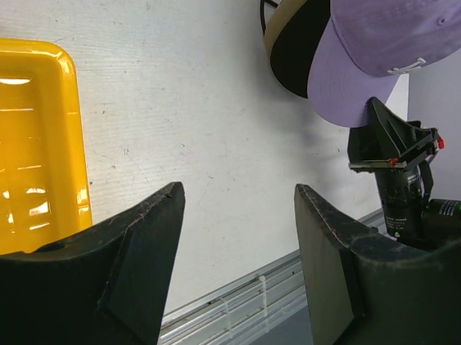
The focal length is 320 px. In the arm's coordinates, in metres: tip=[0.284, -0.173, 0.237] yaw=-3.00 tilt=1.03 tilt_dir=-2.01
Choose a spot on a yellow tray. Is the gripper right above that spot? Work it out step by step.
Yellow tray: pixel (42, 207)
Spot straight below the gripper: (93, 157)
Offset right in the image ≈ -0.044 m
Offset up in the image ≈ -0.042 m
Image right, in the arm's axes = (cos(yaw), sin(yaw)) = (cos(-3.00), sin(-3.00)) = (-0.990, -0.141)
Image up, in the arm's axes = (-sin(yaw), cos(yaw)) = (0.141, -0.990)
Move = offset right × image right + offset up × image up = -0.044 × (-0.990, -0.141) + (-0.042) × (0.141, -0.990) = (0.038, 0.048) m
Goal = tip + move = (0.284, -0.173) + (0.038, 0.048) = (0.322, -0.125) m
Length of the move = √(0.038² + 0.048²) = 0.061 m
Lined up (within 0.02 m)? 0.061 ≥ 0.02, so no
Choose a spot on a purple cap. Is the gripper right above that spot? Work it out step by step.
Purple cap: pixel (406, 11)
Spot straight below the gripper: (93, 157)
Offset right in the image ≈ 0.205 m
Offset up in the image ≈ 0.132 m
Image right, in the arm's axes = (cos(yaw), sin(yaw)) = (cos(-3.00), sin(-3.00)) = (-0.990, -0.141)
Image up, in the arm's axes = (-sin(yaw), cos(yaw)) = (0.141, -0.990)
Move = offset right × image right + offset up × image up = 0.205 × (-0.990, -0.141) + 0.132 × (0.141, -0.990) = (-0.184, -0.160) m
Goal = tip + move = (0.284, -0.173) + (-0.184, -0.160) = (0.100, -0.333) m
Length of the move = √((-0.184)² + (-0.160)²) = 0.244 m
Lined up (within 0.02 m)? 0.244 ≥ 0.02, so no
